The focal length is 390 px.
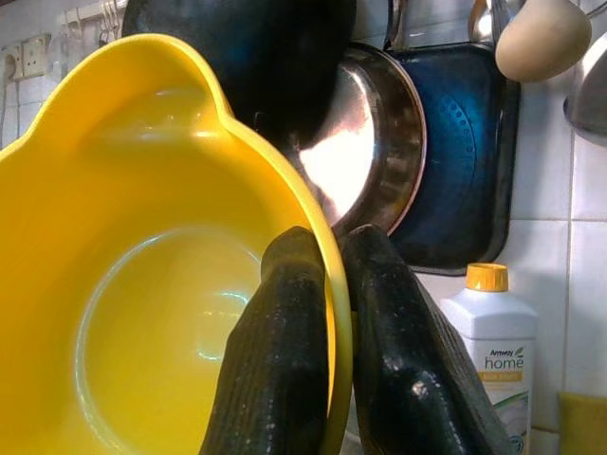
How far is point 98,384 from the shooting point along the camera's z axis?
142mm

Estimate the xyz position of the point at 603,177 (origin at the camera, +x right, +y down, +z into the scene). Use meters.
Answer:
(0.315, -0.048, 0.399)

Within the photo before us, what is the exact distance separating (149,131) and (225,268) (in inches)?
2.17

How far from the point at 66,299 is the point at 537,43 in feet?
1.381

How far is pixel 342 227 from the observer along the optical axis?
43.2 cm

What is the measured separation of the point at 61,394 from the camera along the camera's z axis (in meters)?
0.140

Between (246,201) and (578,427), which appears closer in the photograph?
(246,201)

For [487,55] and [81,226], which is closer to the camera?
[81,226]

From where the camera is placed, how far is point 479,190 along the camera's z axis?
1.331 ft

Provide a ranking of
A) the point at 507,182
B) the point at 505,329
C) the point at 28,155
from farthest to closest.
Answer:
the point at 507,182
the point at 505,329
the point at 28,155

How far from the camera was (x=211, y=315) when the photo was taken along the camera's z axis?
139 mm

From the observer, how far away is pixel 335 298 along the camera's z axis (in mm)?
70

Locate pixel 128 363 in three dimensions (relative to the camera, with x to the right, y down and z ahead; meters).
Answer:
(-0.066, 0.053, 0.143)

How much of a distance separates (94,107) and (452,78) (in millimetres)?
384

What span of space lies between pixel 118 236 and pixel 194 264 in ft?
0.111

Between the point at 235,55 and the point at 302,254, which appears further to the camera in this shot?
the point at 235,55

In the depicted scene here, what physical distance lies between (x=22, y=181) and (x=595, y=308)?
0.499 metres

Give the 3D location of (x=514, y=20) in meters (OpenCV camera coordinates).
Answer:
(0.200, -0.193, 0.360)

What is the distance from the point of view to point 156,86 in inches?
4.77

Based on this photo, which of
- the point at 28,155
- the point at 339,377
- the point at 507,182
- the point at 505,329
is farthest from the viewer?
the point at 507,182

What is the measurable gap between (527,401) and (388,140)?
0.950 ft

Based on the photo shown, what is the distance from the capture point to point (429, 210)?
42.2cm

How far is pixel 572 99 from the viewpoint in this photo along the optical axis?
1.187ft
